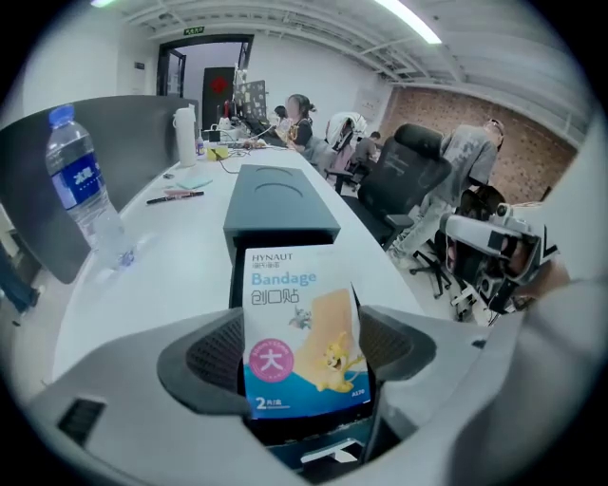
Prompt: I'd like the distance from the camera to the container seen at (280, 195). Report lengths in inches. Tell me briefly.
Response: It's roughly 8.8 inches from the lens.

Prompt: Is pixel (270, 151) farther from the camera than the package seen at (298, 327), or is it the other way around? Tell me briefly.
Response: The more distant is pixel (270, 151).

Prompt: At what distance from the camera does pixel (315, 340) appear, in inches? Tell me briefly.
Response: Maybe 3.2 inches.

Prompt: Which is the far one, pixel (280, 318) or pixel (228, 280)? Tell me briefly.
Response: Pixel (228, 280) is more distant.

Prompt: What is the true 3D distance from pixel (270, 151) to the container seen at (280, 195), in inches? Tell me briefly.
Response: Roughly 27.0 inches in a straight line.

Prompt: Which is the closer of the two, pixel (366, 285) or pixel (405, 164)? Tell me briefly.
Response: Pixel (366, 285), I think.

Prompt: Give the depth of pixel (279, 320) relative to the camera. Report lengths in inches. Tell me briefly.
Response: 3.3 inches.

